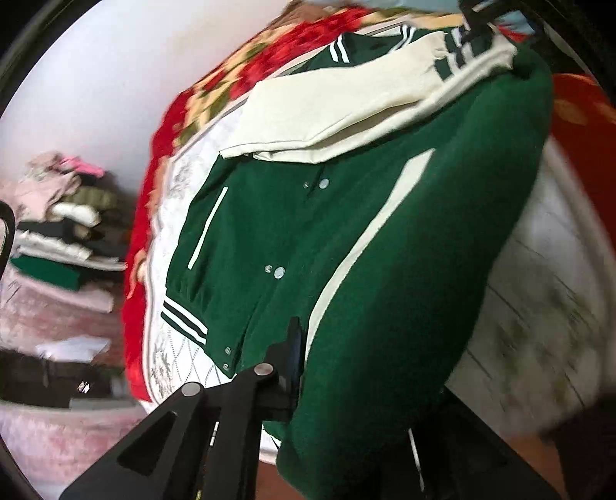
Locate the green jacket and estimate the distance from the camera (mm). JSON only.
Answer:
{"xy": [293, 239], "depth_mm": 231}

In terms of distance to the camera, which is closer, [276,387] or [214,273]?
[276,387]

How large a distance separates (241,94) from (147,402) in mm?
897

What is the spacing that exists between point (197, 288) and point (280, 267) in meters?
0.151

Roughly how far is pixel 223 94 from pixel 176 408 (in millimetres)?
857

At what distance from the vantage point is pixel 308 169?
0.241 metres

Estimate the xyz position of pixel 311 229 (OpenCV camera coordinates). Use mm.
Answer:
(2, -29, 218)

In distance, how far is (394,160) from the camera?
181 mm

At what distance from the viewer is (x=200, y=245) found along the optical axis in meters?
0.319

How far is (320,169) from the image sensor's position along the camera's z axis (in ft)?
0.759

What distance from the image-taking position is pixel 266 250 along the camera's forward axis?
25.0 centimetres

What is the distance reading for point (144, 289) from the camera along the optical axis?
0.561 m

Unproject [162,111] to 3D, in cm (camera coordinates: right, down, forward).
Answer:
(-87.2, -88.8, 101.7)

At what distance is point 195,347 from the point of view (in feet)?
1.179

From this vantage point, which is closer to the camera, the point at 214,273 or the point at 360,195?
the point at 360,195

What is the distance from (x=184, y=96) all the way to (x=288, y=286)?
1.213m

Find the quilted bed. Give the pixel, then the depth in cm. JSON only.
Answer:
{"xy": [173, 215], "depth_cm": 54.4}

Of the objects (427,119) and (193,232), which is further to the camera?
(193,232)

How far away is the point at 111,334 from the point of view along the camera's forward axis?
1.256 m
